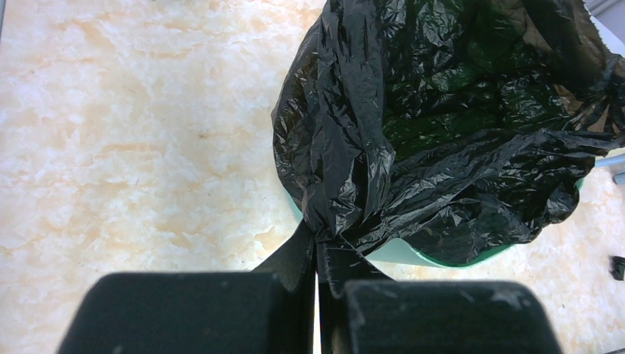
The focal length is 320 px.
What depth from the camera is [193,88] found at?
45.6 cm

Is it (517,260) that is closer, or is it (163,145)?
(163,145)

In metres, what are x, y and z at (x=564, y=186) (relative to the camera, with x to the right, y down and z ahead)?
(0.176, 0.007, 0.225)

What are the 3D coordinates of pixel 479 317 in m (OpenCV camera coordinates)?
(0.016, 0.014, 0.031)

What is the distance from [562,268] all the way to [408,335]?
2.302 feet

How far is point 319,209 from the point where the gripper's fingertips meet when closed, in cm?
3.5

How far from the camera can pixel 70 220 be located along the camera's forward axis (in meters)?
0.372

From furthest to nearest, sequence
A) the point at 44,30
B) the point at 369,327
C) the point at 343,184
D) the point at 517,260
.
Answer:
1. the point at 517,260
2. the point at 44,30
3. the point at 343,184
4. the point at 369,327

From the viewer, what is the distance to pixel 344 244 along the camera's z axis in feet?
0.336

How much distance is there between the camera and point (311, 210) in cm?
11.6

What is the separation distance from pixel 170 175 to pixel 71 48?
219 mm

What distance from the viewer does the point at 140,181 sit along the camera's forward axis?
40.5 centimetres

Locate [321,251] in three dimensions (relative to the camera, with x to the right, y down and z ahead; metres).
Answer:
(0.001, 0.022, 0.096)

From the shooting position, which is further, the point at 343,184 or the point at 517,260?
the point at 517,260

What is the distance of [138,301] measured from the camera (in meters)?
0.032

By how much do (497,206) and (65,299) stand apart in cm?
44.2

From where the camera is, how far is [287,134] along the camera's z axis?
0.136 m

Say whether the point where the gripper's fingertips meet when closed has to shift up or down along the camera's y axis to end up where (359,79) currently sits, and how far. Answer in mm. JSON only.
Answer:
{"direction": "up", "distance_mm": 56}

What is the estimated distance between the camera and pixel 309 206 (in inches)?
4.58

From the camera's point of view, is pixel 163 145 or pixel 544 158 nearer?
pixel 544 158

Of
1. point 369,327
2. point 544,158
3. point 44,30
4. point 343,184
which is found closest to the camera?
point 369,327

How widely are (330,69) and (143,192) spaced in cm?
36.5

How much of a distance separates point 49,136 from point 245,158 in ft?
0.782

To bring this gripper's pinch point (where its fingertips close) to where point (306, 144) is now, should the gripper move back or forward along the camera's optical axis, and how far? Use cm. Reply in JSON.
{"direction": "back", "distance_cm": 2.1}

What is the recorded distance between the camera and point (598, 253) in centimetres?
59.7

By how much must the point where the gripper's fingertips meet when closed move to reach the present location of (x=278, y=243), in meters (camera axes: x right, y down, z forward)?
(-0.053, 0.071, 0.286)

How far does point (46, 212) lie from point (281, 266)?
0.419m
